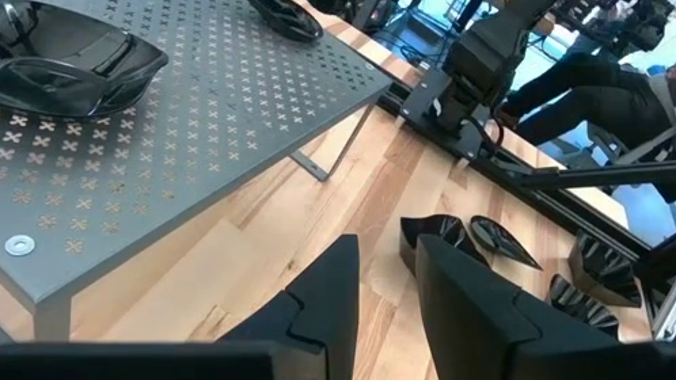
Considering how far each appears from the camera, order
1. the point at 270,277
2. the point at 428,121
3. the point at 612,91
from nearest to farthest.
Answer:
the point at 270,277 < the point at 428,121 < the point at 612,91

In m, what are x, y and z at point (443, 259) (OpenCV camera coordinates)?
(0.022, 0.014, 0.090)

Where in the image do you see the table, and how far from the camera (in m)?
(205, 109), 0.268 m

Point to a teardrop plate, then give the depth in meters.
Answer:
(273, 6), 0.361 meters

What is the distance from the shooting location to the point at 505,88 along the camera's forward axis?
569 mm

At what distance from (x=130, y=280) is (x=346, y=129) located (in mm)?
320

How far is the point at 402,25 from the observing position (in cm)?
277.0

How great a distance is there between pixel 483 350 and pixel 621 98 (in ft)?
8.396

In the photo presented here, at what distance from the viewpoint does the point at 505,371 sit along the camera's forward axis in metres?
0.060

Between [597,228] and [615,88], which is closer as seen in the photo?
[597,228]

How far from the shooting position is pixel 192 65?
0.291m

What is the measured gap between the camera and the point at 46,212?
7.23 inches

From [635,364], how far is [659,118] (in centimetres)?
261.6

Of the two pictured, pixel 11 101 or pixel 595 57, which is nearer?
pixel 11 101

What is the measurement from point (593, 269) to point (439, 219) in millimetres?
248

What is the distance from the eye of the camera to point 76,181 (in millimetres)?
199

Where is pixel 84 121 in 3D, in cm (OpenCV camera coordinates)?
(-12.5, -3.4, 22.0)

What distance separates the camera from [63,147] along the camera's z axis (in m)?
0.208

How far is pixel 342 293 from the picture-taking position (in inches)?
2.91
